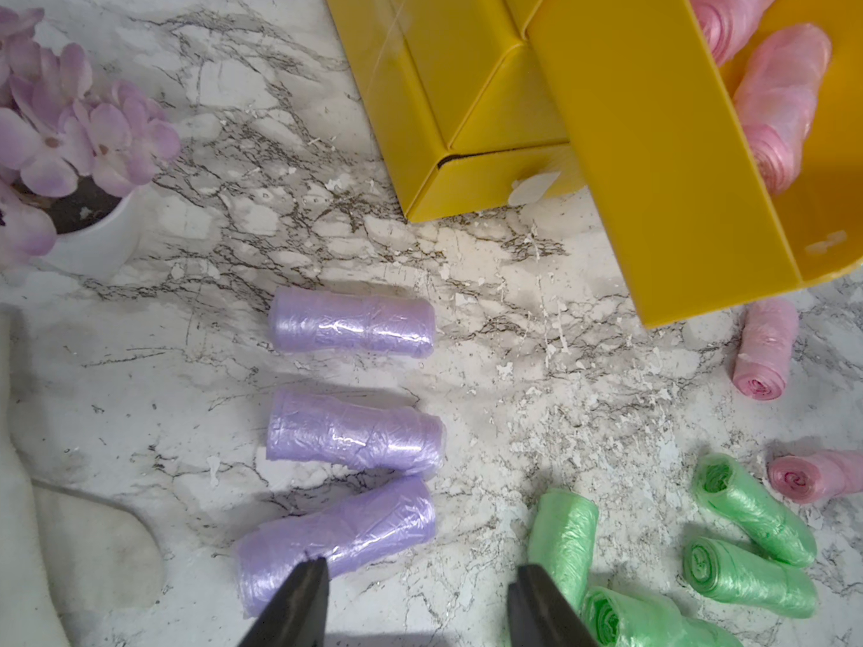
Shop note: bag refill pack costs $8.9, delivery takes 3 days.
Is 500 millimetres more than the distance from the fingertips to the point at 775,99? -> Yes
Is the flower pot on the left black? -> No, the flower pot on the left is white.
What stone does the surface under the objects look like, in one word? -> Marble
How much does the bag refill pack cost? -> The bag refill pack costs $8.9.
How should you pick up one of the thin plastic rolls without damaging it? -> Gently, with a light grip
